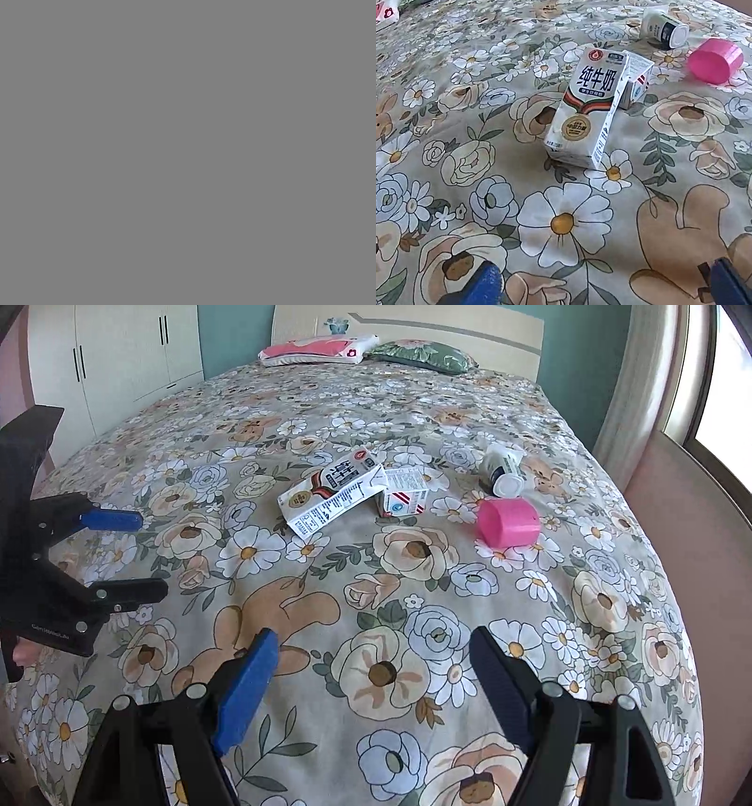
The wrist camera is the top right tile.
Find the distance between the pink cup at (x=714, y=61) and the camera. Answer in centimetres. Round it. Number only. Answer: 33
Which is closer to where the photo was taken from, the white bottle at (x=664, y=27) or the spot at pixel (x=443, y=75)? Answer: white bottle at (x=664, y=27)
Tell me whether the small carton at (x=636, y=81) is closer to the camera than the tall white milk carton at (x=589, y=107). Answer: no
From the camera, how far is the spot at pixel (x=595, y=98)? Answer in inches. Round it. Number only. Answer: 10
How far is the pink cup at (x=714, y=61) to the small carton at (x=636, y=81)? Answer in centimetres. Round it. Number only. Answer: 12
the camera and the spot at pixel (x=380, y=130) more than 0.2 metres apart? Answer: yes
